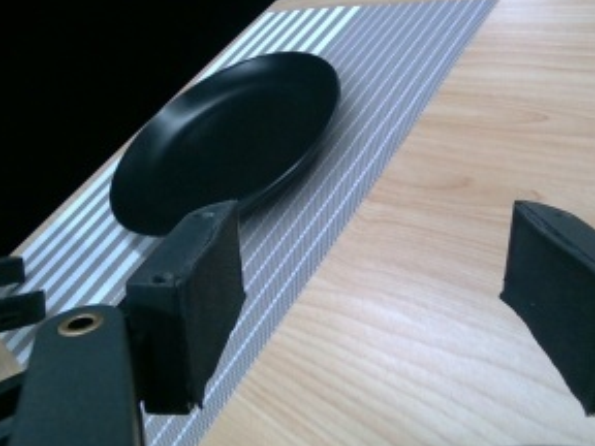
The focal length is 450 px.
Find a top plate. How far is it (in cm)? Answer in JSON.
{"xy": [228, 139], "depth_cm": 40.2}
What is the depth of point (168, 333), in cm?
6.8
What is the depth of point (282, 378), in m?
0.234
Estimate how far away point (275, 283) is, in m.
0.276
